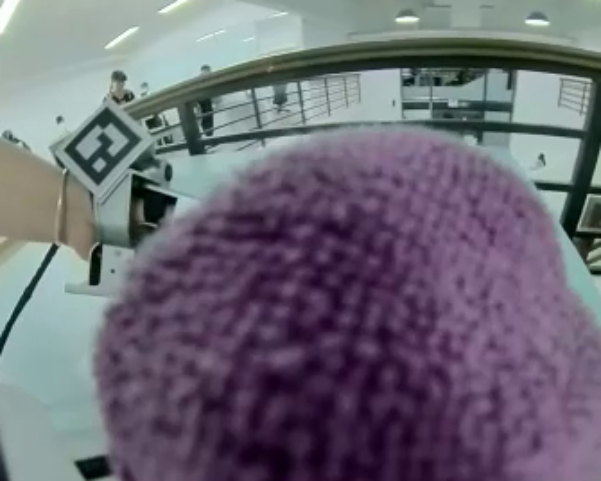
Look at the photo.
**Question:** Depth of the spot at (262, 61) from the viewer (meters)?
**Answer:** 0.784 m

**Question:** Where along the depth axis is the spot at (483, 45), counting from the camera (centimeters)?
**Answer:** 48.0 cm

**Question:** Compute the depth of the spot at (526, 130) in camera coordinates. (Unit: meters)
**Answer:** 0.546 m

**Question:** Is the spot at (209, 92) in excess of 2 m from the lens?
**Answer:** No

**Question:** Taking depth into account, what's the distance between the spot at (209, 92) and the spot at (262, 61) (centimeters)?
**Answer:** 24.3 cm

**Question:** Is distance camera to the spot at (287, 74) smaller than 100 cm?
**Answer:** Yes

